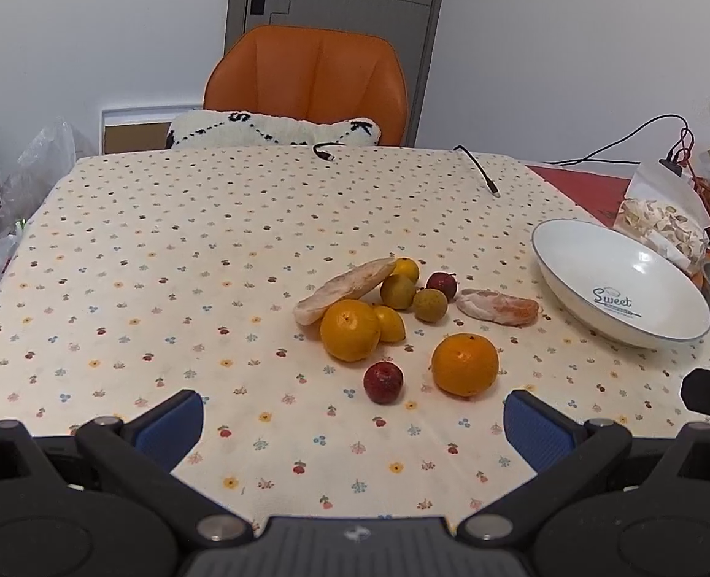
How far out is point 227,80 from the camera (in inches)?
37.31

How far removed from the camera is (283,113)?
1026mm

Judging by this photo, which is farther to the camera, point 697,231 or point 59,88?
point 59,88

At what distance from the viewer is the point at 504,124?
1444mm

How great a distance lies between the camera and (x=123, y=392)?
0.805 ft

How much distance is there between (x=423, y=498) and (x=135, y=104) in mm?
1790

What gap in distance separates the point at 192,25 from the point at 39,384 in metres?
1.654

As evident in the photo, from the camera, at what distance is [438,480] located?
0.230m

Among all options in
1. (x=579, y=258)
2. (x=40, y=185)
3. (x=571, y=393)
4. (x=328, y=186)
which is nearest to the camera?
(x=571, y=393)

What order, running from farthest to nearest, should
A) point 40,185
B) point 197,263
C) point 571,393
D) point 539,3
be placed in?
point 40,185
point 539,3
point 197,263
point 571,393

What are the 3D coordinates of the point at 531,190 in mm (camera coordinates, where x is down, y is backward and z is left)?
(-148, -645, -266)

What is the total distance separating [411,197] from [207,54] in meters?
1.414

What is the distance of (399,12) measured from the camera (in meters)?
1.659

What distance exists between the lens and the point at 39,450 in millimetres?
71

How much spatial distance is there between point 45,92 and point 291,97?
113.7cm

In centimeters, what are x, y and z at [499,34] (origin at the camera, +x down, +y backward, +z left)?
(-89.6, -137.9, -51.1)

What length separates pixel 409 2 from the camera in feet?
5.392

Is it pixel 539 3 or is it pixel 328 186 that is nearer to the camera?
pixel 328 186

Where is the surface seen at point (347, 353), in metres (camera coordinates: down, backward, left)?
(0.041, -0.287, 0.005)

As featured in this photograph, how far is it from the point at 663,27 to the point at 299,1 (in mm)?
1298

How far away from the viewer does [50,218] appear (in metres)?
0.391

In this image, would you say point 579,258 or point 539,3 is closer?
point 579,258

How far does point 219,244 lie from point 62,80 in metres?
1.580
